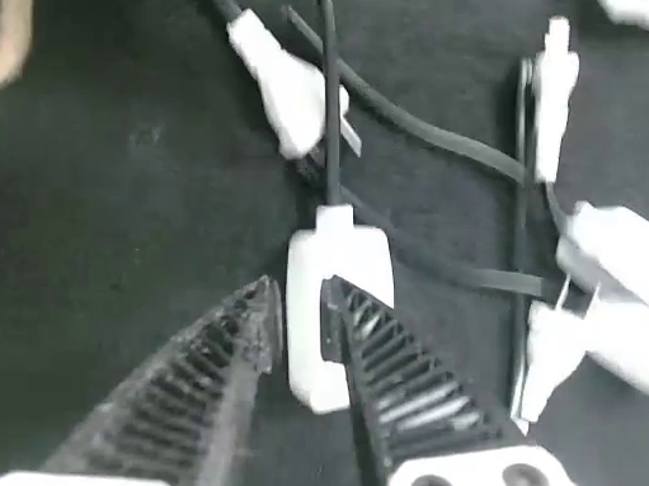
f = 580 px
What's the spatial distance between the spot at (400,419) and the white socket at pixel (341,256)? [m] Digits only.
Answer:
0.087
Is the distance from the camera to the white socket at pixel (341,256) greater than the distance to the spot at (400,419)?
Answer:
Yes.
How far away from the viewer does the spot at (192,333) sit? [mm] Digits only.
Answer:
112
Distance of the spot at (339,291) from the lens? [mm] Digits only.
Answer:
128
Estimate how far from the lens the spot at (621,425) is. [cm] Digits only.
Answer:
25.5
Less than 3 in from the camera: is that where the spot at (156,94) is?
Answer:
No.
